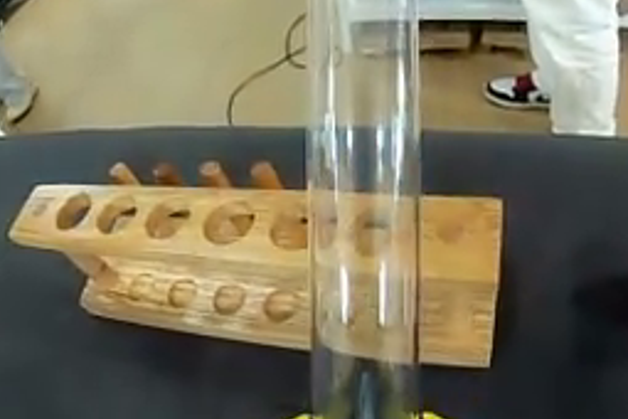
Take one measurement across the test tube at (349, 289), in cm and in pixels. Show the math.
True size ≈ 2.0 cm
Endpoints: (311, 289), (417, 289)
Size in the image = 417 - 311 = 106 px
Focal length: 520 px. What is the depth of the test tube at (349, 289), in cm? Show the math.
Distance from the camera = focal length * true size / size in the image = 520 * 2.0 / 106 = 9.8 cm
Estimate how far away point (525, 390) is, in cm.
22.8
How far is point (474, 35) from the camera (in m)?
1.550
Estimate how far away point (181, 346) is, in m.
0.266
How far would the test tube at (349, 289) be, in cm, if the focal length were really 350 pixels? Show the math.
Distance from the camera = focal length * true size / size in the image = 350 * 2.0 / 106 = 6.6 cm
